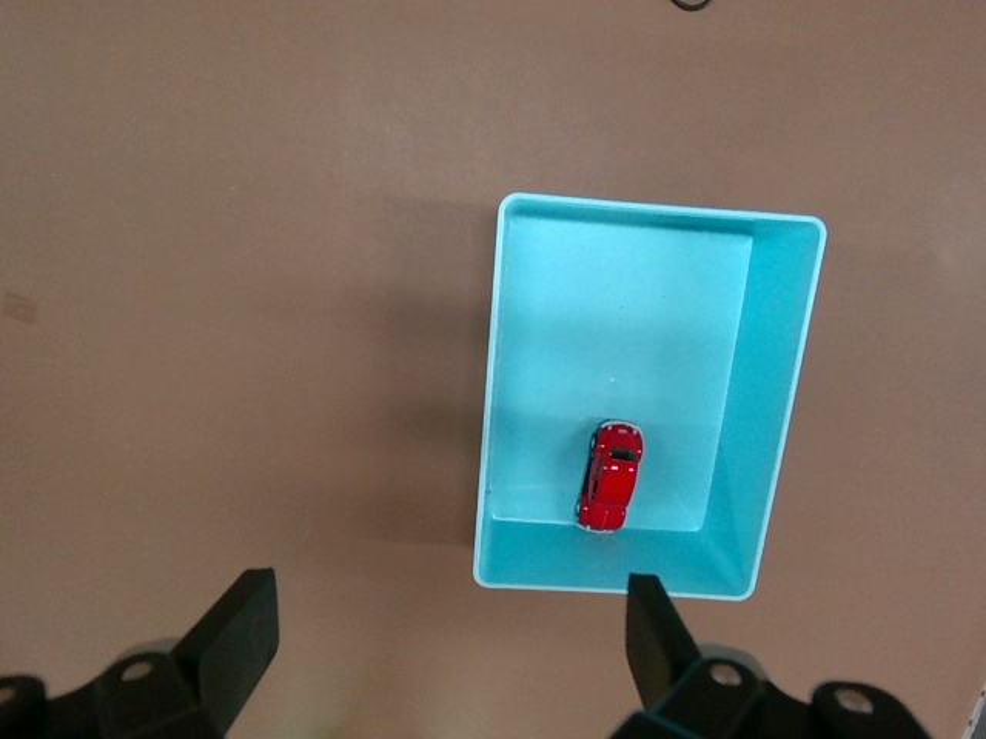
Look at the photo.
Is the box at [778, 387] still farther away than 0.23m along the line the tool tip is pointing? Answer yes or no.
yes
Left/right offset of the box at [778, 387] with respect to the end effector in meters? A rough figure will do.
Should be 0.24m to the right.
